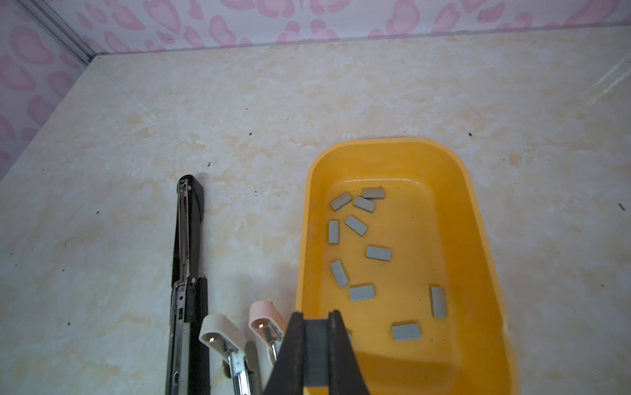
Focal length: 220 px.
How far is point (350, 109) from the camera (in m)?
0.360
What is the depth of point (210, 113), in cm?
40.6
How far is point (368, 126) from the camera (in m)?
0.341
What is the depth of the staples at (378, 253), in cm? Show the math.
Real span ~ 2.8 cm
Edge pixels: (366, 251), (391, 255)
Span in the image = sqrt((391 - 366)**2 + (255 - 251)**2) = 25 px
Distance = focal length * real span / span in the image = 220 * 2.8 / 25 = 24.6 cm
